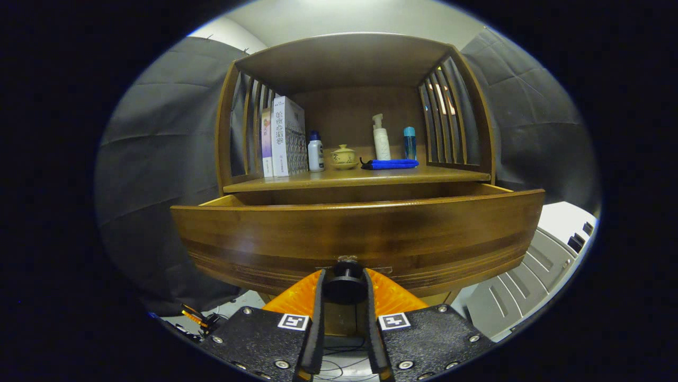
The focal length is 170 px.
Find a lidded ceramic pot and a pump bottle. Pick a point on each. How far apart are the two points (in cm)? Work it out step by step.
Lidded ceramic pot: pixel (344, 157), depth ~ 49.5 cm
Pump bottle: pixel (381, 138), depth ~ 51.1 cm
Gap across the image ~ 14.3 cm
Depth gap = 51.1 - 49.5 = 1.6 cm
Straight-line distance = sqrt(gap across the image**2 + depth gap**2) = sqrt(14.3**2 + 1.6**2) = 14.4 cm
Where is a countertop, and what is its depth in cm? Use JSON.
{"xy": [354, 177], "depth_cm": 29.8}
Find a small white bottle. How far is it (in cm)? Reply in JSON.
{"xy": [315, 153], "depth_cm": 48.3}
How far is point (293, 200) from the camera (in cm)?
35.8
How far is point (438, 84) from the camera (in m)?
0.340
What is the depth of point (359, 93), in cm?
54.8
